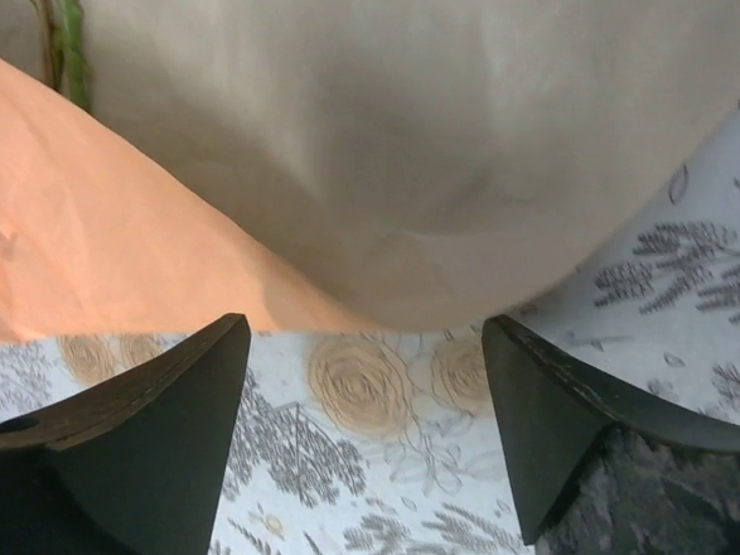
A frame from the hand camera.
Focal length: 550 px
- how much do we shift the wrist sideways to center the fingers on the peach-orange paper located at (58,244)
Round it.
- Left by 11 centimeters
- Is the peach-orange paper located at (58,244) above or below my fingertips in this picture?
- Above
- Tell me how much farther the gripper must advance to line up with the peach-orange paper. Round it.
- 5 centimeters
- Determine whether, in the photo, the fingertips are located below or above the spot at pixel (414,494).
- Above
